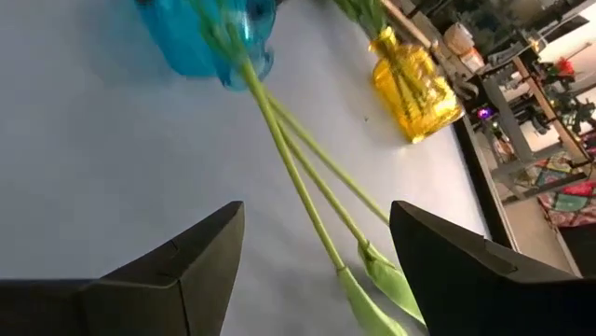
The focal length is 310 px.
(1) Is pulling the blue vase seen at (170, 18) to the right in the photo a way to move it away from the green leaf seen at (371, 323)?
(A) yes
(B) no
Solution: B
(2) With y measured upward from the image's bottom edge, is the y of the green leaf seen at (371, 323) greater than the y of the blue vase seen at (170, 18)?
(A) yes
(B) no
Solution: B
